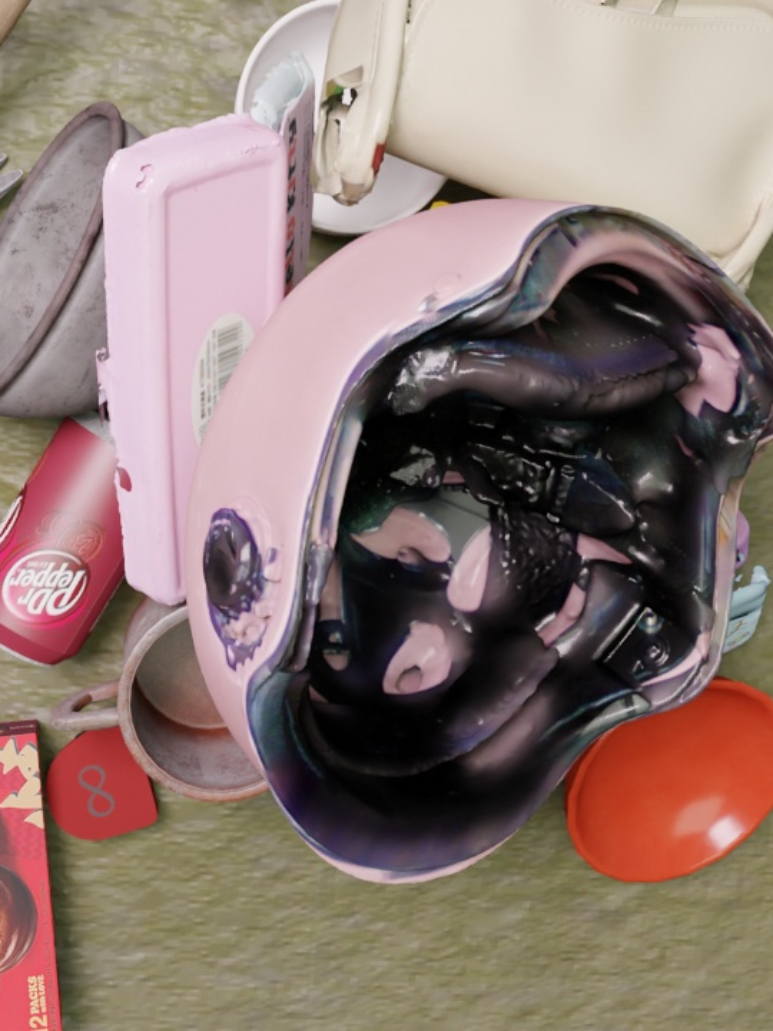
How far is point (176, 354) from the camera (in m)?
0.517
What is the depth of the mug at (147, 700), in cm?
61.5
